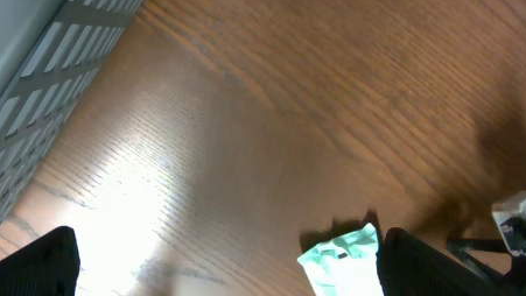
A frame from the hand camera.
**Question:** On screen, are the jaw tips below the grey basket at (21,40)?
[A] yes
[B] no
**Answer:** A

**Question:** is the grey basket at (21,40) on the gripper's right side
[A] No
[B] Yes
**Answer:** A

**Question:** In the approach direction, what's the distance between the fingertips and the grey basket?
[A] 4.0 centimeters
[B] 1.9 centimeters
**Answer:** A

